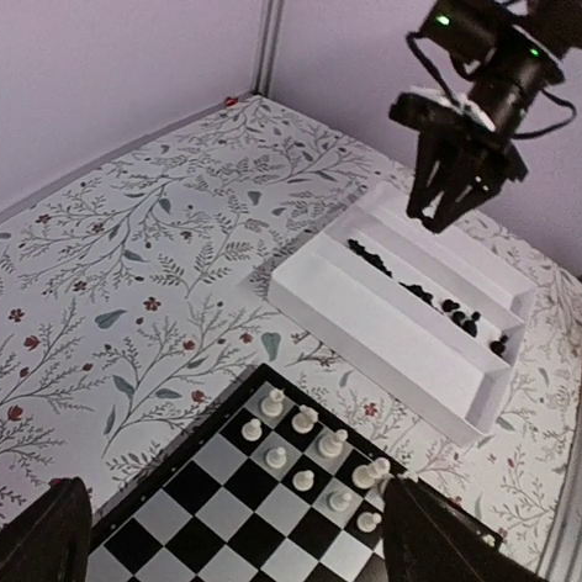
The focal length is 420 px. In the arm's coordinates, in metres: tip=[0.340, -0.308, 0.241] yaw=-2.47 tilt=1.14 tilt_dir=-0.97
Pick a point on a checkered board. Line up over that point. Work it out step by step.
Checkered board: at (220, 520)
Going straight down, the gripper lands at: (191, 555)
Offset right in the image ≈ 0.020 m
Offset up in the image ≈ 0.027 m
Image right, in the arm's axes = (cos(yaw), sin(yaw)) = (cos(-2.47), sin(-2.47)) = (-0.783, -0.622)
Image up, in the arm's axes = (-sin(yaw), cos(yaw)) = (0.622, -0.783)
Move = offset right × image right + offset up × image up = 0.020 × (-0.783, -0.622) + 0.027 × (0.622, -0.783) = (0.001, -0.034) m
Goal = tip + move = (0.340, -0.308) + (0.001, -0.034) = (0.341, -0.342) m
Length of the move = √(0.001² + (-0.034)²) = 0.034 m
Lined up before the move (within 0.02 m)? 0.034 ≥ 0.02, so no
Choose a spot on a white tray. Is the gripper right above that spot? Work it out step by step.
White tray: at (398, 339)
Going straight down, the gripper lands at: (191, 555)
Offset right in the image ≈ 0.208 m
Offset up in the image ≈ 0.207 m
Image right, in the arm's axes = (cos(yaw), sin(yaw)) = (cos(-2.47), sin(-2.47)) = (-0.783, -0.622)
Image up, in the arm's axes = (-sin(yaw), cos(yaw)) = (0.622, -0.783)
Move = offset right × image right + offset up × image up = 0.208 × (-0.783, -0.622) + 0.207 × (0.622, -0.783) = (-0.034, -0.291) m
Goal = tip + move = (0.340, -0.308) + (-0.034, -0.291) = (0.306, -0.599) m
Length of the move = √((-0.034)² + (-0.291)²) = 0.293 m
Lined up (within 0.02 m)? 0.293 ≥ 0.02, so no
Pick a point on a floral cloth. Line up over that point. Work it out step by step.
Floral cloth: at (61, 348)
Going straight down, the gripper lands at: (191, 555)
Offset right in the image ≈ -0.131 m
Offset up in the image ≈ 0.176 m
Image right, in the arm's axes = (cos(yaw), sin(yaw)) = (cos(-2.47), sin(-2.47)) = (-0.783, -0.622)
Image up, in the arm's axes = (-sin(yaw), cos(yaw)) = (0.622, -0.783)
Move = offset right × image right + offset up × image up = -0.131 × (-0.783, -0.622) + 0.176 × (0.622, -0.783) = (0.212, -0.056) m
Goal = tip + move = (0.340, -0.308) + (0.212, -0.056) = (0.552, -0.364) m
Length of the move = √(0.212² + (-0.056)²) = 0.219 m
Lined up before the move (within 0.02 m)? 0.219 ≥ 0.02, so no
